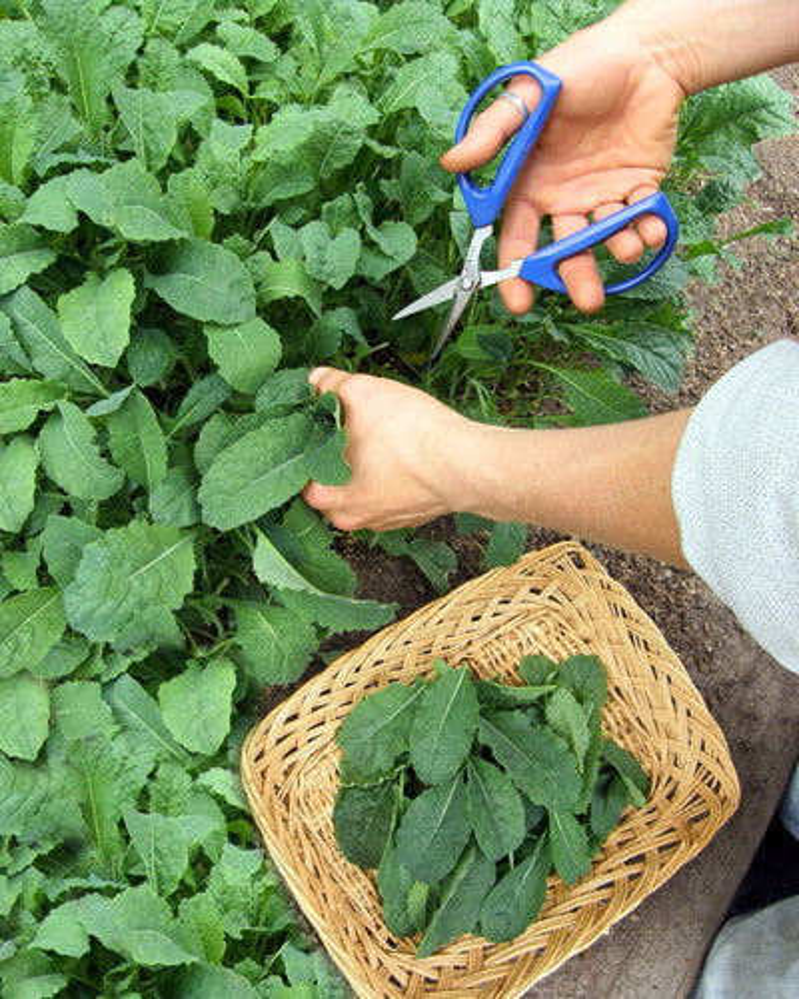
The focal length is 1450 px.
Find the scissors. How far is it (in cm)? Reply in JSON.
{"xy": [496, 198], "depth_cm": 74.6}
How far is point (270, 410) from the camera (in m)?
0.747
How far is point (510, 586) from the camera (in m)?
0.872
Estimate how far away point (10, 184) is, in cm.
77.6
